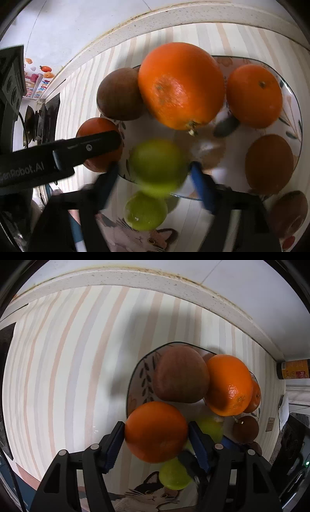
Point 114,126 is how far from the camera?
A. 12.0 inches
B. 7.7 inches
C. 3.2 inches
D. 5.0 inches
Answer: D
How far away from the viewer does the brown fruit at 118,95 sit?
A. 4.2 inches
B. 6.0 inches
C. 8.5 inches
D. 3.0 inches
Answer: A
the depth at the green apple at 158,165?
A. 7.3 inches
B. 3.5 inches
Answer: B
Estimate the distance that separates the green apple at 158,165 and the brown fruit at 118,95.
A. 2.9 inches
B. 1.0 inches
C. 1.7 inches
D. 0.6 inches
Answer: A
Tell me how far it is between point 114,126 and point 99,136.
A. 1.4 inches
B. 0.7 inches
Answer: A
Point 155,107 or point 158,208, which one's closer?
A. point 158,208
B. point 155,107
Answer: B
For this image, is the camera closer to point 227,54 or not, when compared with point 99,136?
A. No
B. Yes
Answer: A
